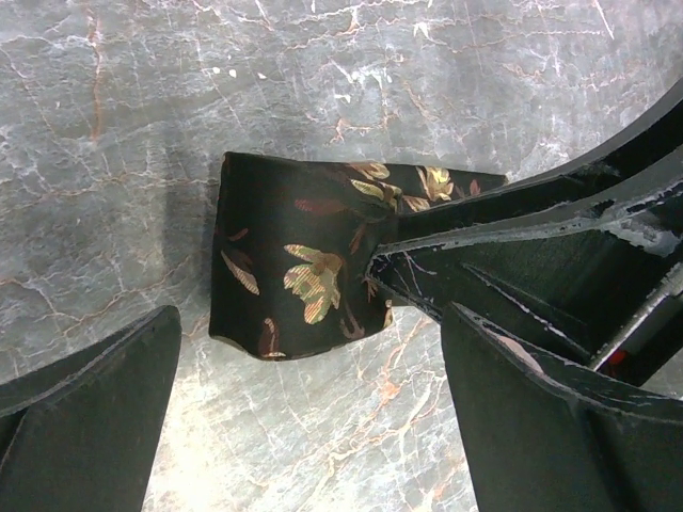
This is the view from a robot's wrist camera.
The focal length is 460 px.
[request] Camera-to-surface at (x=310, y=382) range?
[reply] roughly 216 mm
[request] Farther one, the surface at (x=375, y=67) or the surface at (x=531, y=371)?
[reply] the surface at (x=375, y=67)
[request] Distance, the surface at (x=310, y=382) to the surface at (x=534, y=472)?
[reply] roughly 139 mm
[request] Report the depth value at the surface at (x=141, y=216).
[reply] roughly 166 mm
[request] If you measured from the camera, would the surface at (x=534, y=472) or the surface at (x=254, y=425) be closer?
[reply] the surface at (x=534, y=472)
